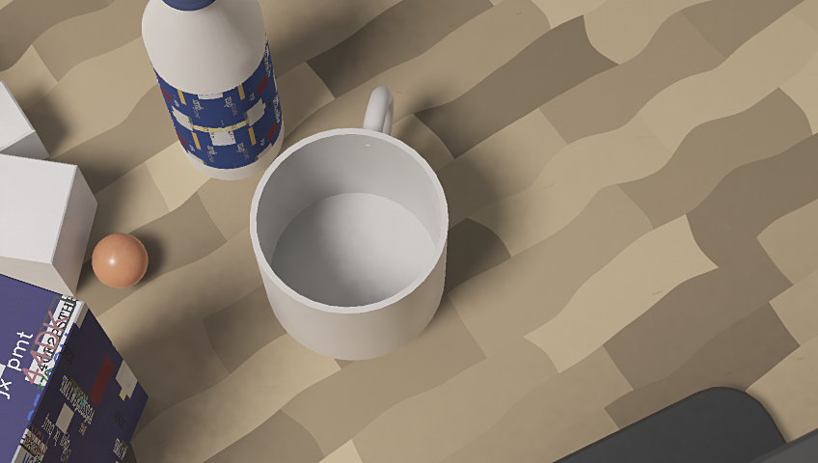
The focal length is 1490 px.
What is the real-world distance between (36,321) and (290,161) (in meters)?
0.161

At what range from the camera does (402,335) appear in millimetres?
718

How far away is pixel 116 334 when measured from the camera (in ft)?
2.426

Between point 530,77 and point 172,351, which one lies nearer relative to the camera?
point 172,351

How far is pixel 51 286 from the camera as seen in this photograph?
2.414 feet

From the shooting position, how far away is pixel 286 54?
0.794 m

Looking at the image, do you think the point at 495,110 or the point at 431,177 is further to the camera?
the point at 495,110

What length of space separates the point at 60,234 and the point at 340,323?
143mm

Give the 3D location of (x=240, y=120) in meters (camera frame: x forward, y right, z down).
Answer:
(0.706, -0.080, -0.053)

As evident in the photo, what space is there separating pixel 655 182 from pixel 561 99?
2.61 inches

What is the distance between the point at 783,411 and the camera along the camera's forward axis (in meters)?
0.725

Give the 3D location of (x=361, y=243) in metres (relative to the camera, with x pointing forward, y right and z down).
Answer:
(0.751, -0.024, 0.006)

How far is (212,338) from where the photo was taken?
0.738 m

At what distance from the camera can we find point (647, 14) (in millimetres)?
801

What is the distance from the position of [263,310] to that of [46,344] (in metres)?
0.178

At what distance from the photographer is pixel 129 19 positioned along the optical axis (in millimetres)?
801
